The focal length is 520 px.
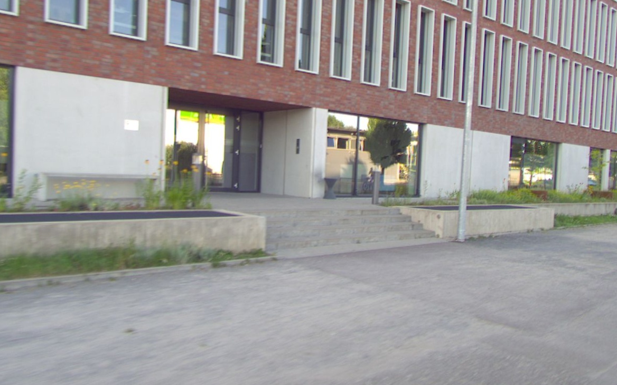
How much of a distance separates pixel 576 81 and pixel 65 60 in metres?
24.0

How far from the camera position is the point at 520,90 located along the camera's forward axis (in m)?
23.5

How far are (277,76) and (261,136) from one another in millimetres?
3100

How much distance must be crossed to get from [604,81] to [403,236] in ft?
74.1

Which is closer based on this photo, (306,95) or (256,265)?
(256,265)

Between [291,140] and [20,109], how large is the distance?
26.0ft

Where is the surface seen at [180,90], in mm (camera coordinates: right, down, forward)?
(-3256, -2497, 13058)

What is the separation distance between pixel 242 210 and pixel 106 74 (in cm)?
442

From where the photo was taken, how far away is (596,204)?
2140cm

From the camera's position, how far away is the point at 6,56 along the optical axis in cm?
991

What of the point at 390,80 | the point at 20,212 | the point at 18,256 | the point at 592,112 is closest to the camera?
the point at 18,256

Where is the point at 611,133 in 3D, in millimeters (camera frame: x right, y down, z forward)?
(16344, -3100, 29684)

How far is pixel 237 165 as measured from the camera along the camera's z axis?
717 inches

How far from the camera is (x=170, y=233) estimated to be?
7.70 metres

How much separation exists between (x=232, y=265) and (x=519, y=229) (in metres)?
9.48

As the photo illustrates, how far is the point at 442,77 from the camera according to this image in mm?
20095

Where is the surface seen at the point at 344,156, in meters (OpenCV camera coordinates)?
(1.59, -1.58, 23.87)

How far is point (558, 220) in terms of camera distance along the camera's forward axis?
53.9ft

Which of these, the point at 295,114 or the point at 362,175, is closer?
the point at 295,114

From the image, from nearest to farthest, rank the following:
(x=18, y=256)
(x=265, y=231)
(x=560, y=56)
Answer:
(x=18, y=256)
(x=265, y=231)
(x=560, y=56)

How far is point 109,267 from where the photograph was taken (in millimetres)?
6552

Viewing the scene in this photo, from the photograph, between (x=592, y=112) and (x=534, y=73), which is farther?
(x=592, y=112)

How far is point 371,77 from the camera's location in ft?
56.6
